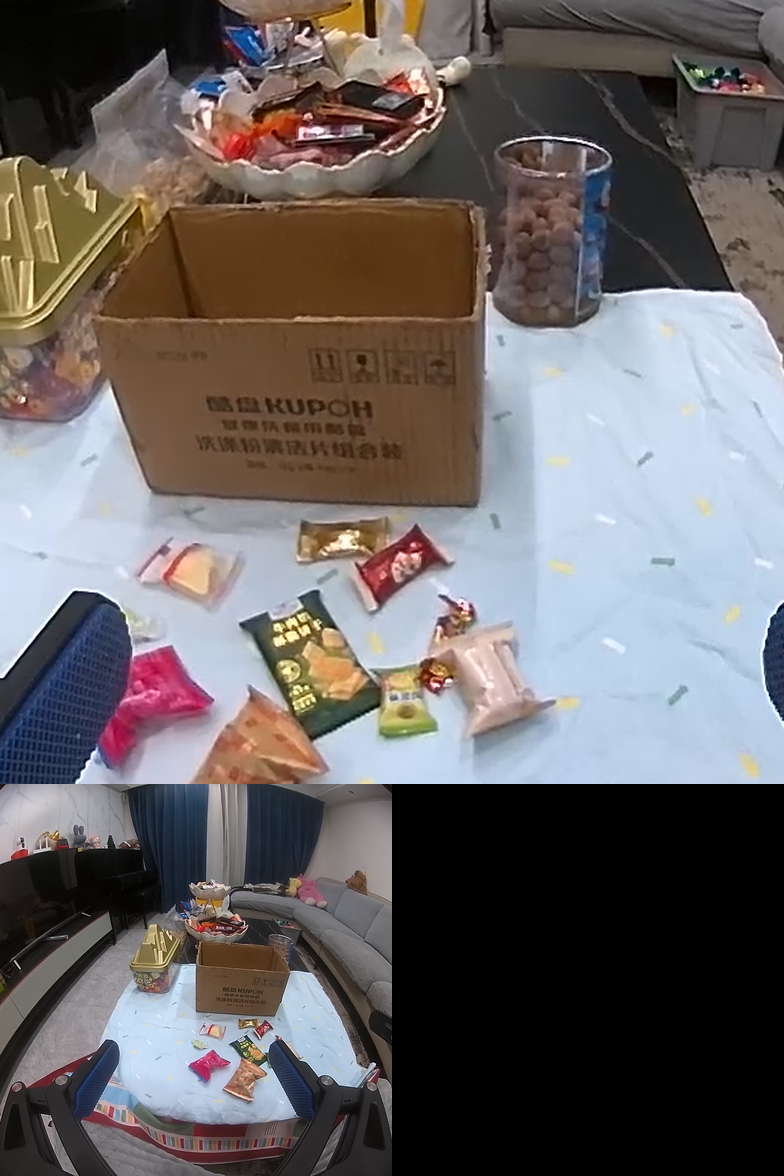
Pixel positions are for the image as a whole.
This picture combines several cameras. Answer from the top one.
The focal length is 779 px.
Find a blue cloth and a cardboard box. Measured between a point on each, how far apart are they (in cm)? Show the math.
Blue cloth: pixel (639, 545), depth ≈ 47.9 cm
Cardboard box: pixel (310, 414), depth ≈ 46.2 cm
Gap across the image ≈ 22.2 cm
Depth gap = 47.9 - 46.2 = 1.7 cm
Total distance = √(gap across the image² + depth gap²) = √(22.2² + 1.7²) = 22.3 cm
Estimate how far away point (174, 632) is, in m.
0.437
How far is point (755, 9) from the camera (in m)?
1.851
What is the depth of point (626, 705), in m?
0.391
